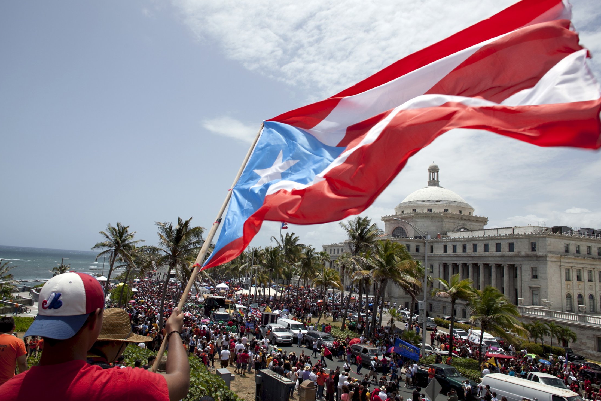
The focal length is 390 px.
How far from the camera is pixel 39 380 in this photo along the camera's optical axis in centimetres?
189

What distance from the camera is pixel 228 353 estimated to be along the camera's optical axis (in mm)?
19616

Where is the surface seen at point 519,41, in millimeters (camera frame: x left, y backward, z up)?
(-2737, -4823, 1984)

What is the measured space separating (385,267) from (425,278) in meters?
7.40

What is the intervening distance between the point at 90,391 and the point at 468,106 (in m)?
4.78

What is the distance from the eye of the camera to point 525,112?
4.21 m

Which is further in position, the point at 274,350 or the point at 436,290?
the point at 436,290

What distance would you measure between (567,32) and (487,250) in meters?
61.6

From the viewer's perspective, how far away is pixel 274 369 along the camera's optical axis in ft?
56.2

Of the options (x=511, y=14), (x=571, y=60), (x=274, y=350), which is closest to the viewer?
(x=571, y=60)

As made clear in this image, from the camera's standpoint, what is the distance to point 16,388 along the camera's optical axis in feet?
6.21

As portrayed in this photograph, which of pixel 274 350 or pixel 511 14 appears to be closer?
pixel 511 14

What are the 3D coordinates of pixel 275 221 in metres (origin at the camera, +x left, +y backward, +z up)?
(0.38, -5.82, -0.32)

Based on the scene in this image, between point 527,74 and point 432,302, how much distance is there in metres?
62.7

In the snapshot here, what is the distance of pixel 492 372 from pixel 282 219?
2374 cm

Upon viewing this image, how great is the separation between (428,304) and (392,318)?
86.5 feet

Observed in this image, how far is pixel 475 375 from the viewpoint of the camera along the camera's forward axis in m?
22.0

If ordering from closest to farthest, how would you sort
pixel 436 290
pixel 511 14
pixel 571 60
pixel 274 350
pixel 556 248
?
pixel 571 60 → pixel 511 14 → pixel 274 350 → pixel 436 290 → pixel 556 248

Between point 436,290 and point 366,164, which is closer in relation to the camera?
point 366,164

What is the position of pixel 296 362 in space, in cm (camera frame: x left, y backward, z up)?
(23, -2043, -862)

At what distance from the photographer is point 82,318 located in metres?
2.11

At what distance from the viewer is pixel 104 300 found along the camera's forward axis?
205cm

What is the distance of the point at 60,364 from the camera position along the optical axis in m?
1.96
